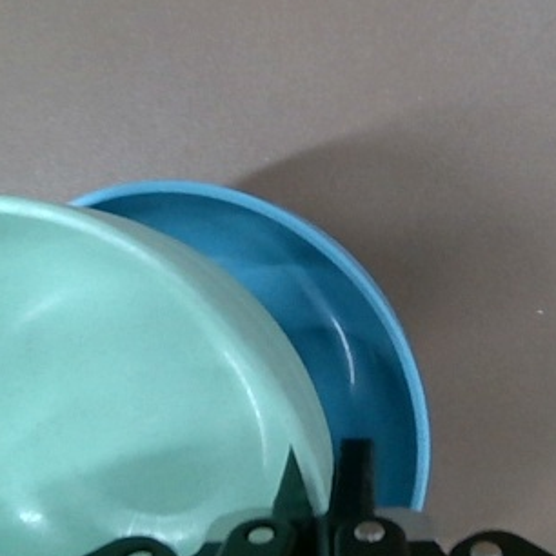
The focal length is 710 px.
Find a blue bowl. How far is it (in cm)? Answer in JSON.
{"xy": [327, 304], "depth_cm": 21.0}
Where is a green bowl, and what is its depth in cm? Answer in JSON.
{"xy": [33, 382], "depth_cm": 17.1}
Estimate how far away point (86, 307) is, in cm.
16.8
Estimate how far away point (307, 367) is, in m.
0.210
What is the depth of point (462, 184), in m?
0.215
